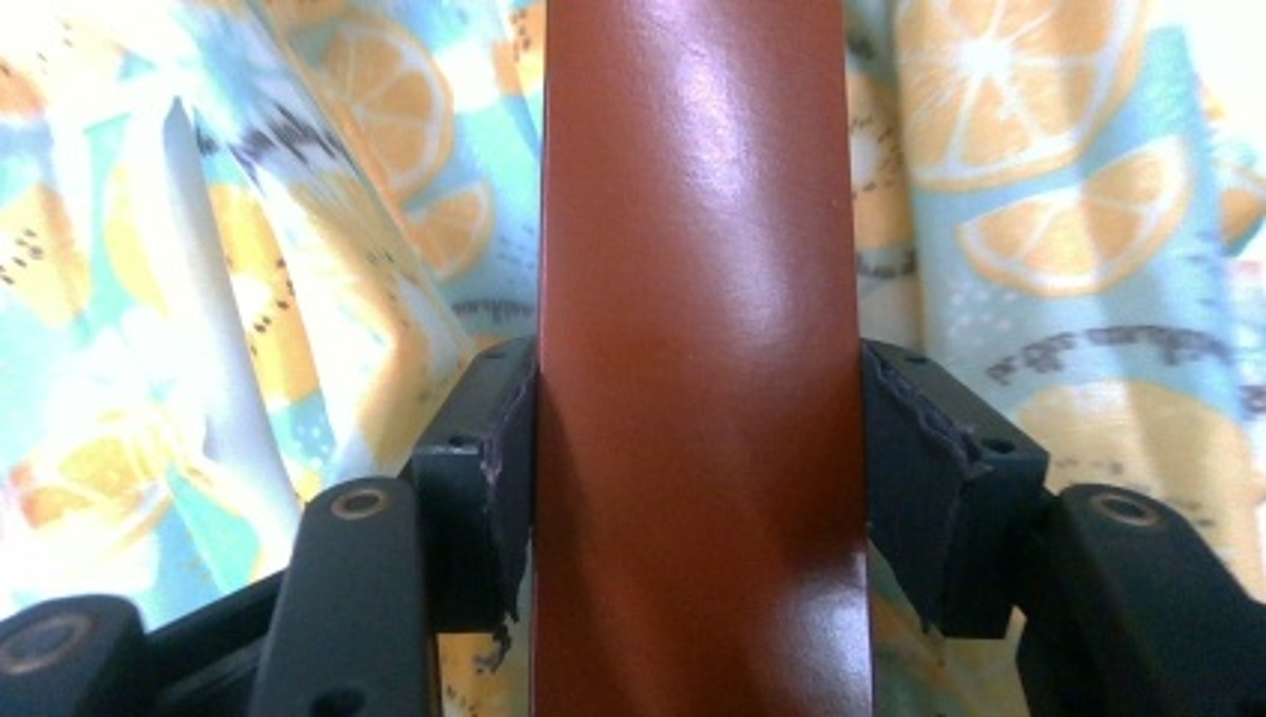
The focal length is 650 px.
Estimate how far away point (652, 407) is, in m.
0.089
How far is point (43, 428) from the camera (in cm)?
13.8
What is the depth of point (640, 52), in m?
0.098
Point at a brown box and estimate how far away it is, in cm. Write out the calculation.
Position in the image: (697, 300)
Endpoints: (541, 358), (858, 358)
Size in the image = 858 - 541 = 317 px
True size: about 4.5 cm
Depth = focal length * true size / size in the image = 650 * 4.5 / 317 = 9.2 cm
